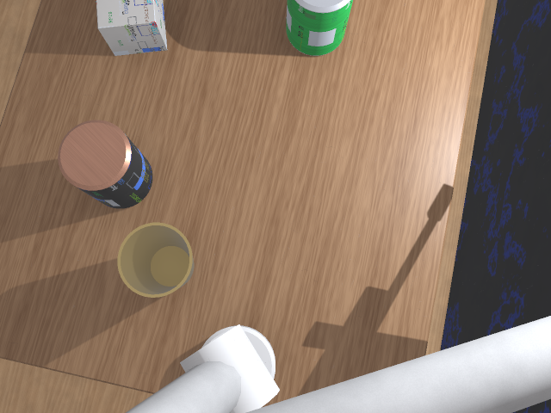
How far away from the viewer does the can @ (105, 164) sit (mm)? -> approx. 552 mm
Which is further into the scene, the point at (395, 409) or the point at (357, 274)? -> the point at (357, 274)
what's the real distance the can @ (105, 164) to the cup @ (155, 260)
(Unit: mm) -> approx. 140 mm
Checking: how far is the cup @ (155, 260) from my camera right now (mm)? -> approx. 640 mm
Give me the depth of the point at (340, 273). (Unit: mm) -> approx. 642 mm
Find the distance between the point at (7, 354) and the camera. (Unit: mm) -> approx. 625 mm
